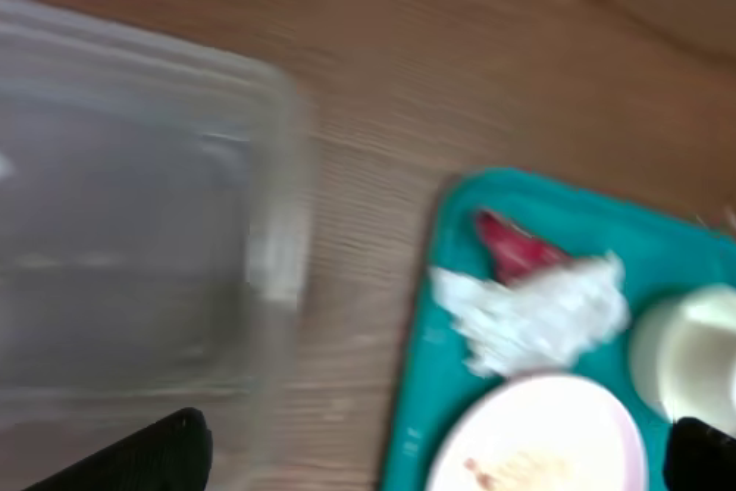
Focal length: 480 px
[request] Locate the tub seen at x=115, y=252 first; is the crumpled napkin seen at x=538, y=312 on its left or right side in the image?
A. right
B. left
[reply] A
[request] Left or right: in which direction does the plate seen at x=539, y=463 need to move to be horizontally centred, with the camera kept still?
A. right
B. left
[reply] B
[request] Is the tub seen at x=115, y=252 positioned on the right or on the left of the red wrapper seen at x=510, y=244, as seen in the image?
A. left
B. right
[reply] A
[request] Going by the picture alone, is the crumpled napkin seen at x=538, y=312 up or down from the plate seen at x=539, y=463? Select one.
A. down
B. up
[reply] B
